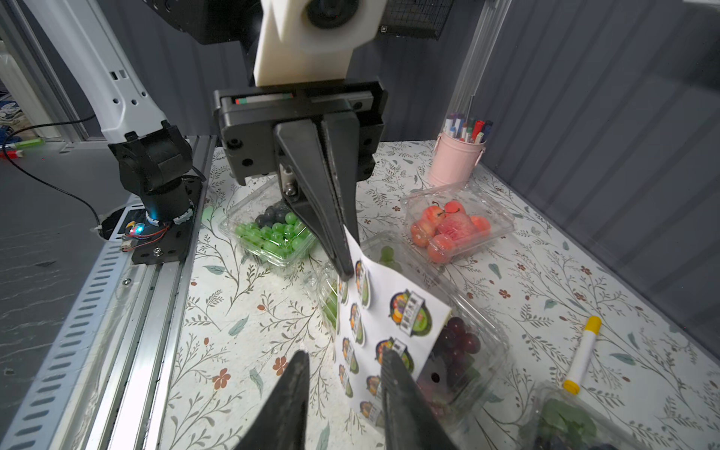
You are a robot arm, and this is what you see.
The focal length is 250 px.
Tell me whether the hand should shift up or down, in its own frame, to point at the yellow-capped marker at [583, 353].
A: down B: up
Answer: A: down
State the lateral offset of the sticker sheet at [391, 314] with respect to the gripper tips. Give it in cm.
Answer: Right 1.6 centimetres
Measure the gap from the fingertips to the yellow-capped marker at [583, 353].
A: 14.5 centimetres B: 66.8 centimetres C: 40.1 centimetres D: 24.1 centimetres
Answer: C: 40.1 centimetres
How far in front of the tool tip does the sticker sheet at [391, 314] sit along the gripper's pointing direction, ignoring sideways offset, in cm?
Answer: 1.3 centimetres
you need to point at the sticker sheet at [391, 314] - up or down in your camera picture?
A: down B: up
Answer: B: up
